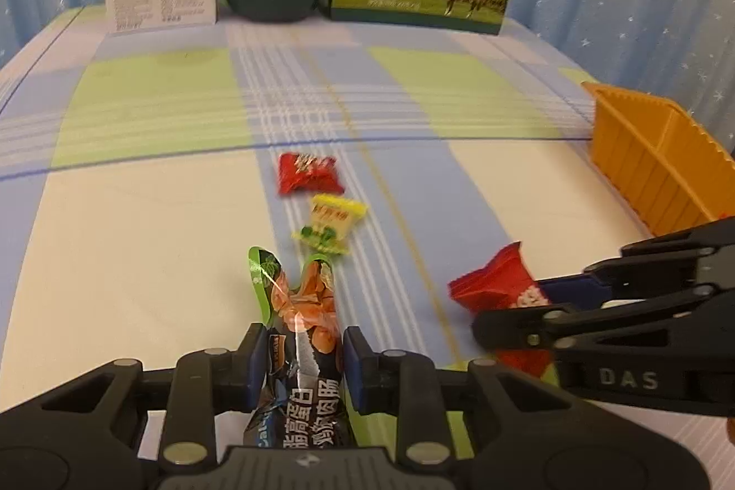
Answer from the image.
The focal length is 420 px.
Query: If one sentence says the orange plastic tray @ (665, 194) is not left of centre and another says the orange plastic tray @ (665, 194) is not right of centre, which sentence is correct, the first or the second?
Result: the first
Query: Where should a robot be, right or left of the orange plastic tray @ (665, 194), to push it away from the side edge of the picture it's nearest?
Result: right
